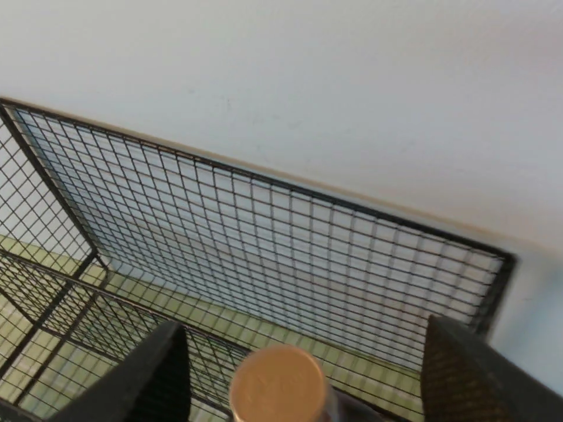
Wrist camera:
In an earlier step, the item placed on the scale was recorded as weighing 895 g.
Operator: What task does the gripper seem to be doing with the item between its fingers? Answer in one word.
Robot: Grasping
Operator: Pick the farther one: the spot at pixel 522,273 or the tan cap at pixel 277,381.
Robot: The spot at pixel 522,273 is the more distant one.
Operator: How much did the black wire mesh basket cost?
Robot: The photo can't show what the basket cost, so I can't tell.
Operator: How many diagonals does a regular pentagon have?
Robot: A regular pentagon has five diagonals.
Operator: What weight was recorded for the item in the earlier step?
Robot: The recorded weight was 895 g.
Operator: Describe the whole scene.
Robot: A black wire mesh basket stands on a pale yellowish-green surface against a plain, light grey-white background. At the bottom of the view, a round orange-tan object sits between two dark, blurry gripper fingers.
